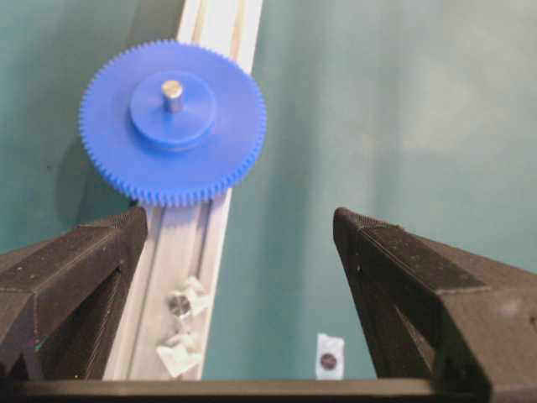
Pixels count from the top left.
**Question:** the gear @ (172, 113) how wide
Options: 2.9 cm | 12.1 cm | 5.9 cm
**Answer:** 12.1 cm

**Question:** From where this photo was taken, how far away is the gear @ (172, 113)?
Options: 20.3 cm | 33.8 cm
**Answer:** 33.8 cm

